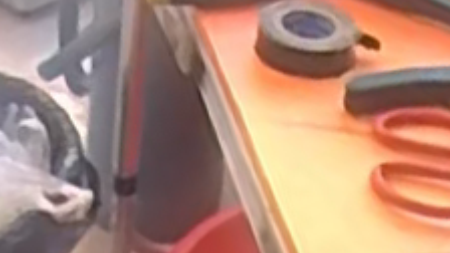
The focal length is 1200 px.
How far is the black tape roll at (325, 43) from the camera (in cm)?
65.7
